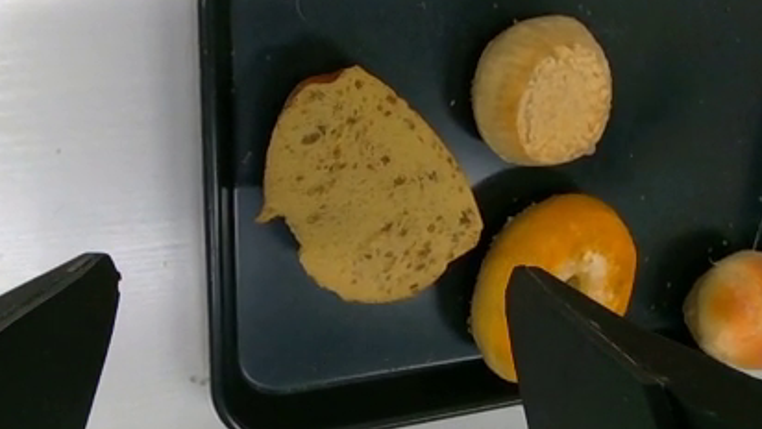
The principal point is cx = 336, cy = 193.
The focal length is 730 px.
With the camera at the origin and axes x right, y down, z forward, what are the coordinates of the flat slice in centimetres?

[1.4, -0.2, 30.7]

Please state where the small bun is relative to the camera as three numbers (x, y, z) in centimetres, using axes x right, y down, z forward.

[8.5, -4.4, 30.1]

